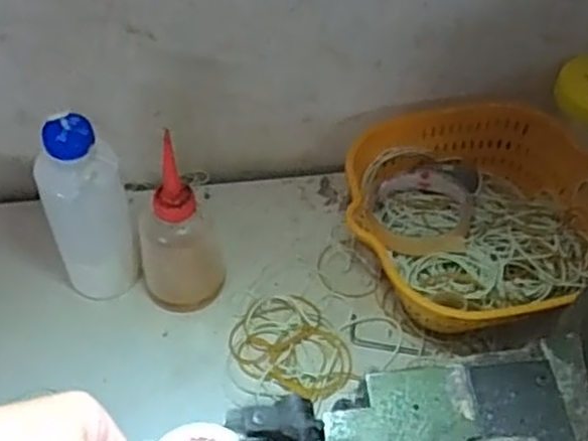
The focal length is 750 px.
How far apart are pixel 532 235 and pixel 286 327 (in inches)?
8.19

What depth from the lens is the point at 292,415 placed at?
37.2cm

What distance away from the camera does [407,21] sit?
23.30 inches

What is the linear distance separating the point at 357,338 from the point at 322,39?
0.782 feet

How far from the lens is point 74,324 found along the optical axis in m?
0.599

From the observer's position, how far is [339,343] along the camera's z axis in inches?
23.35

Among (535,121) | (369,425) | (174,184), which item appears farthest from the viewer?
(535,121)

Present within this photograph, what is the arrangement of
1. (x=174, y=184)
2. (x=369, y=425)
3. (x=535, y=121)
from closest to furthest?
(x=369, y=425), (x=174, y=184), (x=535, y=121)

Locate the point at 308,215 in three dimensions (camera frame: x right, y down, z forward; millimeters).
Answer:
(13, -4, 668)

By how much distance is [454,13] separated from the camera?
0.589 metres

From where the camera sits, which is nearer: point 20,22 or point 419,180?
point 20,22

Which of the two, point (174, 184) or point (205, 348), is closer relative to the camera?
point (174, 184)

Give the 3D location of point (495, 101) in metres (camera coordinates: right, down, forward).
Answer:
(0.178, -0.105, 0.655)

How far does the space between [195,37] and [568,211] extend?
33.5 cm

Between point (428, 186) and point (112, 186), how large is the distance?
25.4 cm

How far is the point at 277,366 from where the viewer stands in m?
0.579

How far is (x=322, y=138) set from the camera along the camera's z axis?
0.677 metres

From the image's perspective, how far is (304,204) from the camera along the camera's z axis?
676mm

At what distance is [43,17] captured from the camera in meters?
0.534

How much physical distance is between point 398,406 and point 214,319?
0.846ft

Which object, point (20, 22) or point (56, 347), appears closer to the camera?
point (20, 22)

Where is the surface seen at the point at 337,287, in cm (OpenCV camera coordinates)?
(3.6, 5.6, 62.4)

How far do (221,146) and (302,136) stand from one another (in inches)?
2.86
